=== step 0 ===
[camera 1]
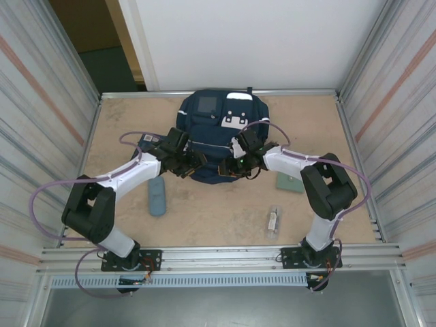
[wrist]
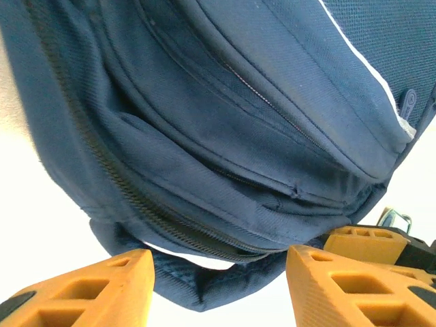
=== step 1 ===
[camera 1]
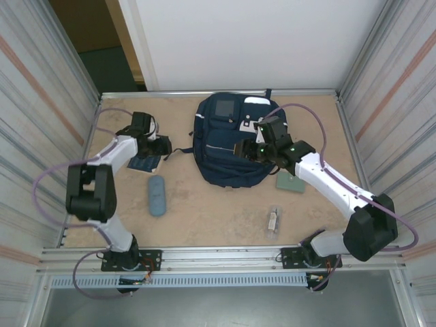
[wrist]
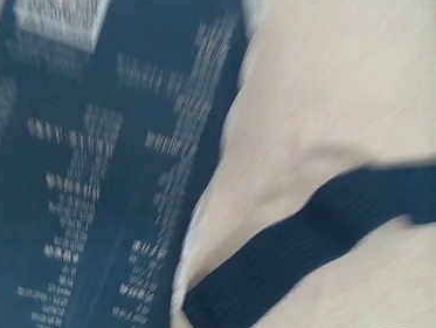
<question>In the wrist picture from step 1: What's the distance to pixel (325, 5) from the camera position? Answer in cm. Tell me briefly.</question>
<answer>Estimated at 17.4 centimetres.</answer>
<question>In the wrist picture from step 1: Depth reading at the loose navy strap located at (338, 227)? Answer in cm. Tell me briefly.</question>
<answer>I'd say 16.3 centimetres.</answer>
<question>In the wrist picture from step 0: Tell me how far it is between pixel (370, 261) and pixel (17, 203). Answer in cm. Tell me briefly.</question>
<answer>Close to 20.6 centimetres.</answer>
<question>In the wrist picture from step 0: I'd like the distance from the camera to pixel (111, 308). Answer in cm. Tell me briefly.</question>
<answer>Depth: 6.1 centimetres.</answer>
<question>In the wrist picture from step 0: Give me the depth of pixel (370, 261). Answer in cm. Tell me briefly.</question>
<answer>Around 17.0 centimetres.</answer>
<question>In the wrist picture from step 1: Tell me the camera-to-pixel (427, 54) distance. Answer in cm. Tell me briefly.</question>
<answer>Close to 18.2 centimetres.</answer>
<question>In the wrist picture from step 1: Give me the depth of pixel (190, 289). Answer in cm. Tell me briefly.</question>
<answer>Maybe 15.6 centimetres.</answer>
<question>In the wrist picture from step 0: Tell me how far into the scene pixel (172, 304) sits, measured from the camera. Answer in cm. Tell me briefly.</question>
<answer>Close to 19.3 centimetres.</answer>
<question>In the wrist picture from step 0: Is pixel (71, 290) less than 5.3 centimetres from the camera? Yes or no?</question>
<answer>No</answer>
